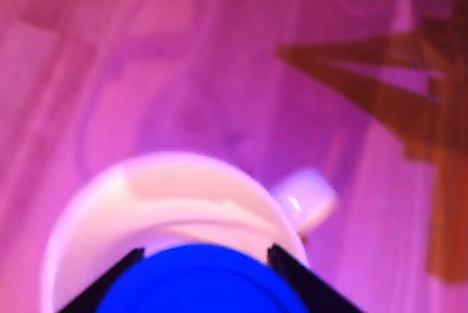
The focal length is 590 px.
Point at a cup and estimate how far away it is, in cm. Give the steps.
Location: (160, 201)
Edge pixels: (46, 247), (331, 187)
Size in the image = √((331 - 46)² + (247 - 187)²) = 291 px
Physical size ≈ 9.8 cm
Distance = focal length · physical size / size in the image = 590 · 9.8 / 291 = 19.9 cm
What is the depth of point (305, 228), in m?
0.203
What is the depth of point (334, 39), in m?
0.304
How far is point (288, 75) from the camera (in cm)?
29.6
